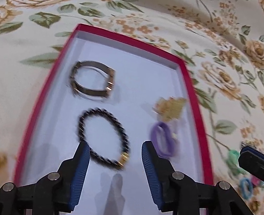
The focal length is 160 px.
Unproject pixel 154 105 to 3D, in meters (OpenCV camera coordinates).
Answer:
(0.033, -0.003, 0.235)

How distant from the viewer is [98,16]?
344 mm

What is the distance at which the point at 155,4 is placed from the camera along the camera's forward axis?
422mm

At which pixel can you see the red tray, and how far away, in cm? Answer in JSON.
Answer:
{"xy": [197, 109], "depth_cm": 23.5}

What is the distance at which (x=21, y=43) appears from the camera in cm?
22.1

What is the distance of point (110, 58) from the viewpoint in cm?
25.5

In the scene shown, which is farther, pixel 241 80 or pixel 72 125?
pixel 241 80

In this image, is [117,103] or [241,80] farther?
[241,80]

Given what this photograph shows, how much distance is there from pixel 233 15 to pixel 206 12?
0.470ft

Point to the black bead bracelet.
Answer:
[103,135]

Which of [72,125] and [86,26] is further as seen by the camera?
[86,26]

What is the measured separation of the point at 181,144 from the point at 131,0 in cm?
42.4

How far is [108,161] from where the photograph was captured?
0.520 ft

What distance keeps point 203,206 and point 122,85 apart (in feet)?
0.63

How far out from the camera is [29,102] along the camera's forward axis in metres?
0.16

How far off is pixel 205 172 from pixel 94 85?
0.19 meters

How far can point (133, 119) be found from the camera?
207 mm

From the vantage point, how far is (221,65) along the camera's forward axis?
1.348ft

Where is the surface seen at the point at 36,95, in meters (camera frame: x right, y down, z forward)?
(-0.116, -0.014, 0.171)
